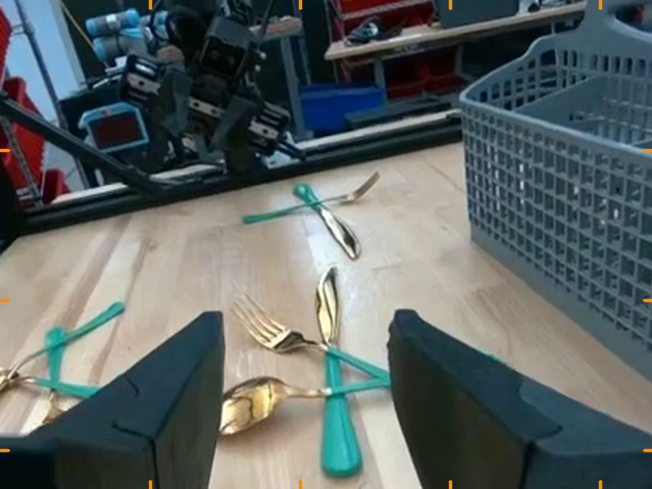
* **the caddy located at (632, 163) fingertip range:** 238 millimeters
